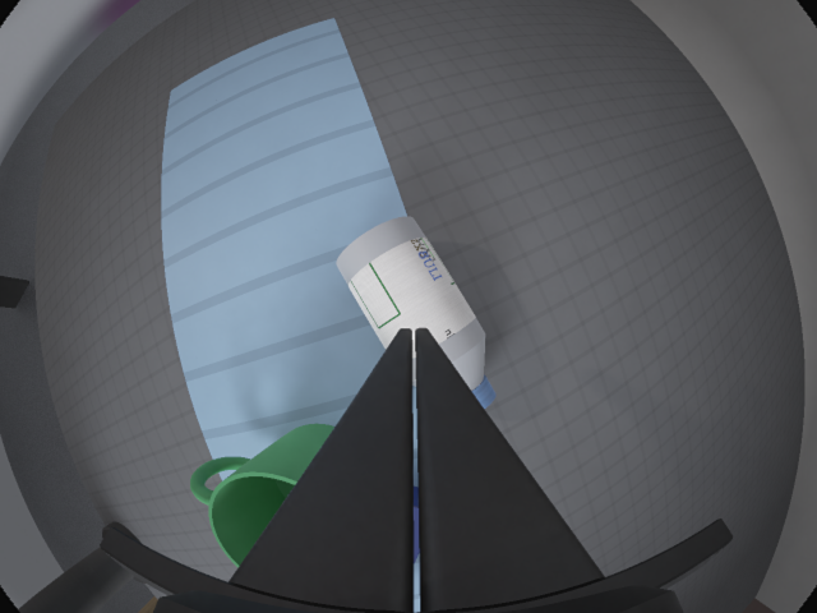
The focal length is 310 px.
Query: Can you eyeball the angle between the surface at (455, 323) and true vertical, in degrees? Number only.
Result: 64
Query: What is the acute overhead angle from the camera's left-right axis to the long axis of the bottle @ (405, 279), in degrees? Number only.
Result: 59
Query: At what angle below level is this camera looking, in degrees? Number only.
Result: 86
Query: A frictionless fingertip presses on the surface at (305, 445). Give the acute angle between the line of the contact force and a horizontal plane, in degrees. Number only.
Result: 2
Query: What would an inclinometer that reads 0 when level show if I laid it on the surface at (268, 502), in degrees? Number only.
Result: 88
